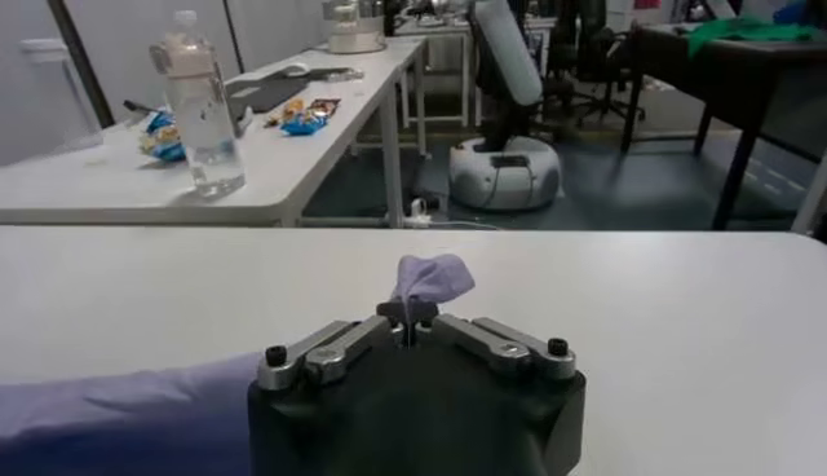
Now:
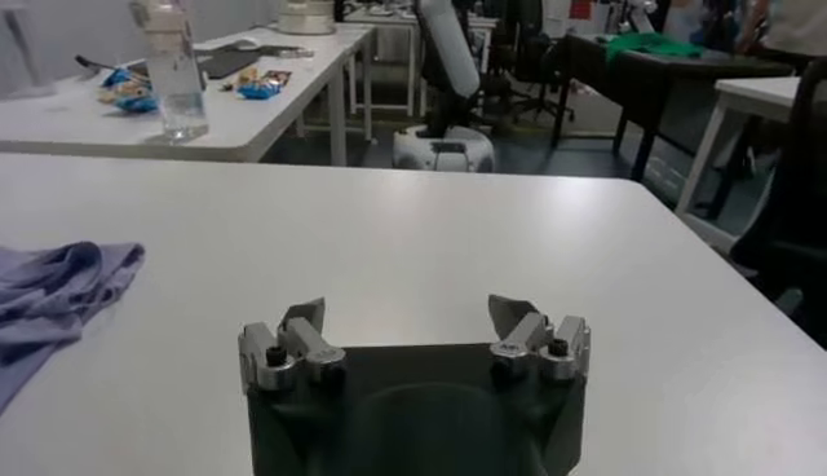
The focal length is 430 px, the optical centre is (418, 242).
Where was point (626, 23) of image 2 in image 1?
[699, 8]
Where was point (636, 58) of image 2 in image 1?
[729, 49]
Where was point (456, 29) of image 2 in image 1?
[515, 34]
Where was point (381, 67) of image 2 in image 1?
[434, 77]
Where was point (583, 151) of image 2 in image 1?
[659, 155]
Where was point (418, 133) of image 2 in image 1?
[475, 148]
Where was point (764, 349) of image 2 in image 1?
out of view
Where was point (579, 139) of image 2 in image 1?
[654, 141]
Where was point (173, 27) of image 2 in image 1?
[200, 70]
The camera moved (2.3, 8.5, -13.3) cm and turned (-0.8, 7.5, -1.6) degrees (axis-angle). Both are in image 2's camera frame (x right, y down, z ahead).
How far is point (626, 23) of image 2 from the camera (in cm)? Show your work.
In image 1: (699, 8)
Lens distortion: small
With the camera's turn undone = (699, 8) rotated by (0.8, -7.5, 1.6) degrees = (632, 24)
Shift in x = 632 - 626 = 6 px, too small to triangulate
Depth by eye ≈ 517.4 cm
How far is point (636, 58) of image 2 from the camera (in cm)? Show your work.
In image 1: (729, 49)
Lens distortion: small
With the camera's turn undone = (729, 49) rotated by (0.8, -7.5, 1.6) degrees = (657, 65)
Shift in x = 657 - 636 = 21 px
Pixels from centre = 657 - 418 = 239 px
Depth = (focal length × move right - pixels from centre × move ahead) / shift = (430 × 2.3 - 239 × (-13.3)) / 21 = (989 - (-3178.7)) / 21 = 4167.7 / 21 = 198.5 cm
